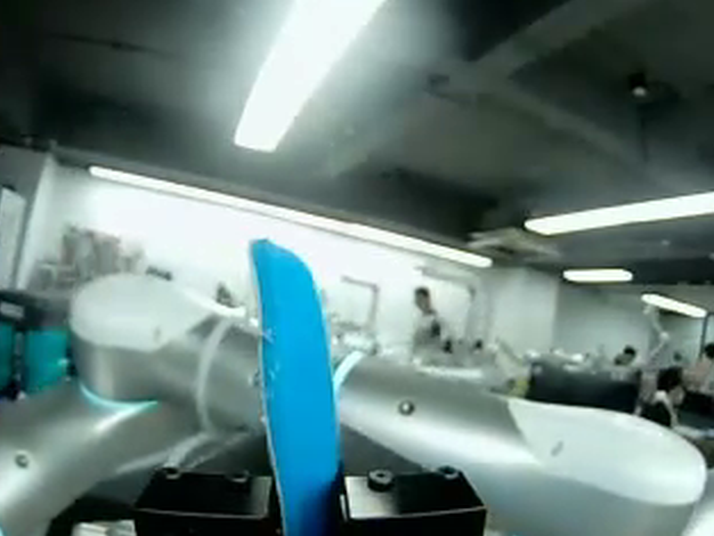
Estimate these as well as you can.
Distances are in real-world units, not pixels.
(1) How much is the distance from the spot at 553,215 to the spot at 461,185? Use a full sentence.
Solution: From the spot at 553,215 to the spot at 461,185 it is 5.0 feet.
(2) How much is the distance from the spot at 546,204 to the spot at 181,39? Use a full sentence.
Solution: From the spot at 546,204 to the spot at 181,39 it is 13.5 feet.
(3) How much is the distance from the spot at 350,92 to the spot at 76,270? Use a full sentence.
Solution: From the spot at 350,92 to the spot at 76,270 it is 13.1 feet.
